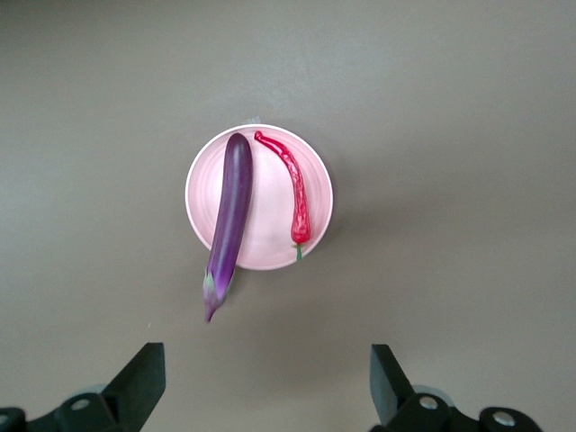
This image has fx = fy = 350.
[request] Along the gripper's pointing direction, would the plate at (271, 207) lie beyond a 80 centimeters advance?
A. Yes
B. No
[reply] B.
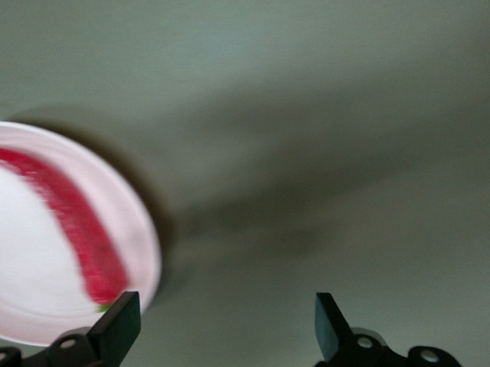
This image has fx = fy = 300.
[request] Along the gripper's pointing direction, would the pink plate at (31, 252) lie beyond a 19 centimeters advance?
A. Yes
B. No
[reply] B.
